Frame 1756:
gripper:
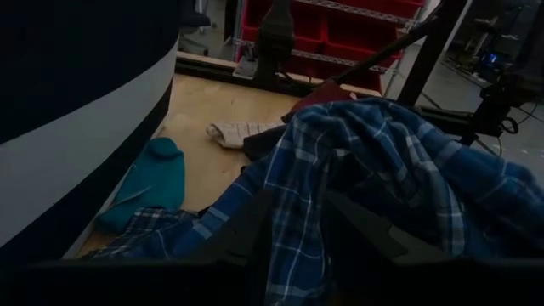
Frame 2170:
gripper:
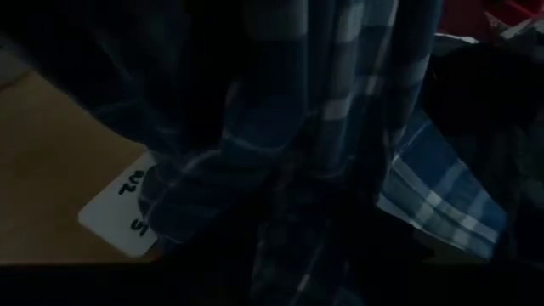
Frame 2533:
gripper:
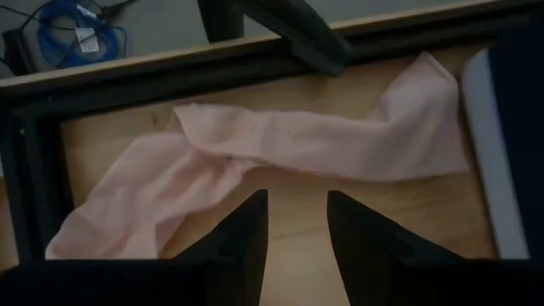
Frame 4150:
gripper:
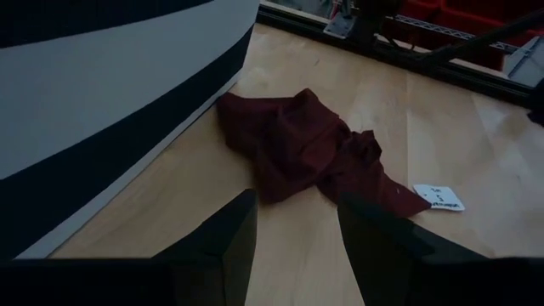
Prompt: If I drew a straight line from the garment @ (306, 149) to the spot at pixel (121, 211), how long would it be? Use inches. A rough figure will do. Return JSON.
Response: {"result_in": 7}

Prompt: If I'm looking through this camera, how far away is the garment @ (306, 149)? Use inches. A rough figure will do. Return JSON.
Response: {"result_in": 11}

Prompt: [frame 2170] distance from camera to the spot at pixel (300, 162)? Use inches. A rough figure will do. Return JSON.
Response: {"result_in": 4}

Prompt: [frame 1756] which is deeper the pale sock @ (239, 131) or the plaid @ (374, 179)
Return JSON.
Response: {"result": "pale sock"}

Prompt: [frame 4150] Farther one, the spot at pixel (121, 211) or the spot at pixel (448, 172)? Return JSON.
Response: {"result": "spot at pixel (448, 172)"}

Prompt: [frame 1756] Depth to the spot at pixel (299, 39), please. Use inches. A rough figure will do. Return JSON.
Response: {"result_in": 74}

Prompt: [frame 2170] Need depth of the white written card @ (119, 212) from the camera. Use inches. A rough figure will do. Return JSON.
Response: {"result_in": 5}

